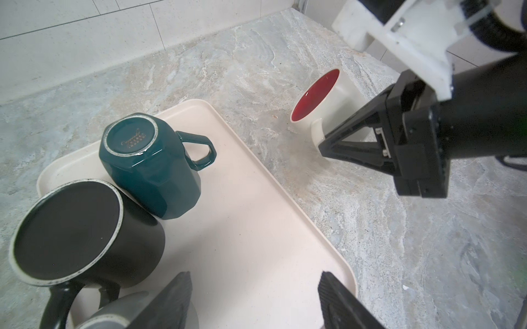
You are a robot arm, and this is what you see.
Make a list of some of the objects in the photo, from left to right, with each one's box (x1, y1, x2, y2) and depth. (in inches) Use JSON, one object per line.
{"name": "black mug", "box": [9, 179, 165, 329], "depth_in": 5.6}
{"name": "beige tray", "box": [37, 100, 357, 329], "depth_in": 8.9}
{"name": "dark green mug", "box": [99, 113, 217, 219], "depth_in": 6.3}

